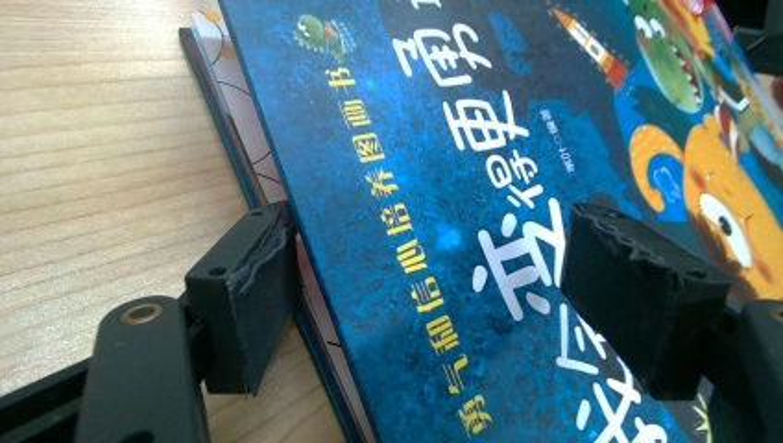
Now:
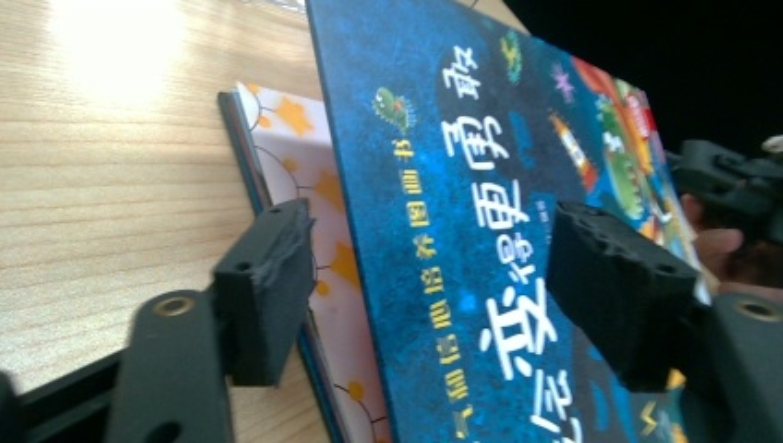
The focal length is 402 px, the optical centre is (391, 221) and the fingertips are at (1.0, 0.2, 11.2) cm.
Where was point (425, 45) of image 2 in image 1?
out of view
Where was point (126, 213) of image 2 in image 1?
[57, 161]
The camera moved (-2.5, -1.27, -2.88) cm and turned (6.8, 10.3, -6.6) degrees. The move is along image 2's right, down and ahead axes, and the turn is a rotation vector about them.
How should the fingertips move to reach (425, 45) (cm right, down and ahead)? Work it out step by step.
Match in image 1: out of view, so can't triangulate
Depth by eye ≈ 15.0 cm
Right of the camera = (x − centre x) × depth ÷ focal length = (425 − 391) × 15.0 ÷ 402 = 1.3 cm
Down from the camera = (y − centre y) × depth ÷ focal length = (45 − 221) × 15.0 ÷ 402 = -6.6 cm
From the fingertips = (right, down, depth) − fingertips = (1.3, -6.6, 15.0) − (1.0, 0.2, 11.2) = (0.3, -6.8, 3.8) cm
Would the fingertips close on that exact spot? no
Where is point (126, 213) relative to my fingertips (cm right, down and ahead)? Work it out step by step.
Match in image 1: (57, 161)
Lens distortion: small
Corrected for the turn = (57, 161) rotated by (-6.8, -10.3, 6.6) degrees = (-71, 153)
Shift in x = -71 − 126 = -197 px
Pixels from centre = -71 − 391 = -462 px
Depth = (focal length × move right − pixels from centre × move ahead) ÷ shift = (402 × (-2.5) − (-462) × (-2.88)) ÷ (-197) = (-1005 − 1330.56) ÷ (-197) = -2335.56 ÷ (-197) = 11.9 cm
Right of the camera = (x − centre x) × depth ÷ focal length = (126 − 391) × 11.9 ÷ 402 = -7.8 cm
Down from the camera = (y − centre y) × depth ÷ focal length = (213 − 221) × 11.9 ÷ 402 = -0.2 cm
From the fingertips = (right, down, depth) − fingertips = (-7.8, -0.2, 11.9) − (1.0, 0.2, 11.2) = (-8.8, -0.4, 0.7) cm
Would the fingertips close on that exact spot? no
